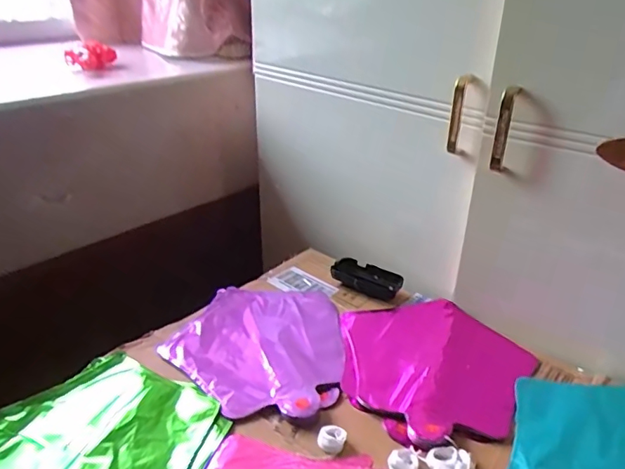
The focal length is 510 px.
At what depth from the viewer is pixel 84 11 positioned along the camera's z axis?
1.585m

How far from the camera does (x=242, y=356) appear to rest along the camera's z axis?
647 millimetres

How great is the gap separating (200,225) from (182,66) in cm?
44.8

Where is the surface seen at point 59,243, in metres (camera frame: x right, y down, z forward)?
(-0.502, 0.017, 1.002)

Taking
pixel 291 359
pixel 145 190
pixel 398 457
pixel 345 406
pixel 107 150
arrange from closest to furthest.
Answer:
1. pixel 398 457
2. pixel 345 406
3. pixel 291 359
4. pixel 107 150
5. pixel 145 190

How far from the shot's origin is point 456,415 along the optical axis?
56.8 cm

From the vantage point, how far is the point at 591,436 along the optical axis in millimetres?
535

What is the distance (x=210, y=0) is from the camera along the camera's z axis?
1196mm

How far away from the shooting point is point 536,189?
629mm

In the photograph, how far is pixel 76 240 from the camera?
40.67 inches

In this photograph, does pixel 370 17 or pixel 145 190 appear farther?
pixel 145 190

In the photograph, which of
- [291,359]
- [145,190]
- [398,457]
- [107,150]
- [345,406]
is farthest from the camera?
[145,190]

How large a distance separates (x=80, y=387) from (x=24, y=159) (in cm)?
42.4

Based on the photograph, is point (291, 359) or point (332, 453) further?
point (291, 359)

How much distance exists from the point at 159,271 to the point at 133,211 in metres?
0.183

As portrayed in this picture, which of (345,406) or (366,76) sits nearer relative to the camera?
(345,406)

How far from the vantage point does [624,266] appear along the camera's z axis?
62.0cm

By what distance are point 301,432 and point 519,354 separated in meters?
0.314

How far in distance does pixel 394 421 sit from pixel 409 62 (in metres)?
0.778

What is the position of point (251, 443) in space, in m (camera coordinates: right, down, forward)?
(-0.064, 0.221, 0.533)

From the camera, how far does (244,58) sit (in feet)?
4.073

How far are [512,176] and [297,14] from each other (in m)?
0.526

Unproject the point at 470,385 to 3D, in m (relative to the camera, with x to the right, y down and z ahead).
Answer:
(0.192, 0.183, 0.614)
